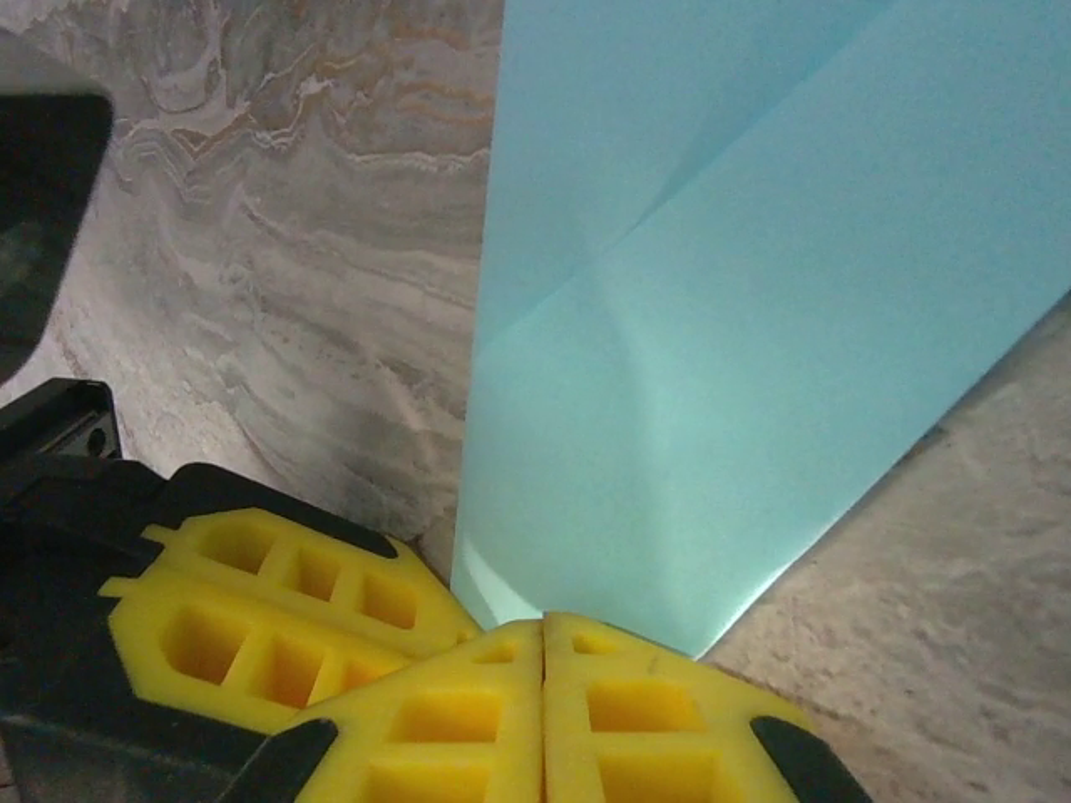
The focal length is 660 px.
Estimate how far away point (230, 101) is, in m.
0.151
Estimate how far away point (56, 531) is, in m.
0.088
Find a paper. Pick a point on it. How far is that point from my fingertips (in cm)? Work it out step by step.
Where the fingertips would meet: at (545, 649), depth ≈ 9.3 cm
Paper: at (703, 417), depth ≈ 8.0 cm
Forward = object depth - fingertip depth = 8.0 - 9.3 = -1.3 cm
Right of the fingertips ≈ 1.9 cm
Down from the fingertips ≈ -3.4 cm
Distance = √(forward² + right² + down²) = √((-1.3)² + 1.9² + (-3.4)²) = 4.1 cm
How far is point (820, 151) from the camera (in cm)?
6.7
